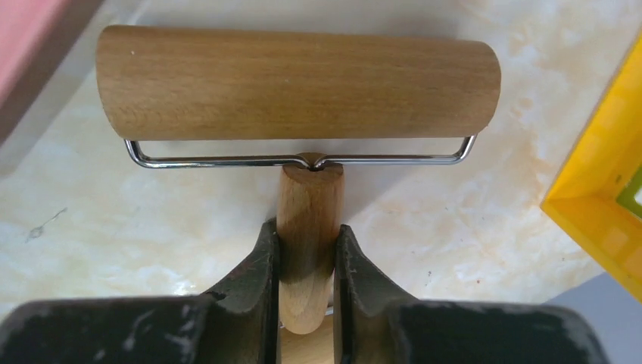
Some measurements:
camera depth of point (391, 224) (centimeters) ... 16.3
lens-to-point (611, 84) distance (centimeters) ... 13.5
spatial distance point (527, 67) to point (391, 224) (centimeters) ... 8.7
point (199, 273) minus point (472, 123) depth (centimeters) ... 6.0
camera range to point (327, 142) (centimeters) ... 12.5
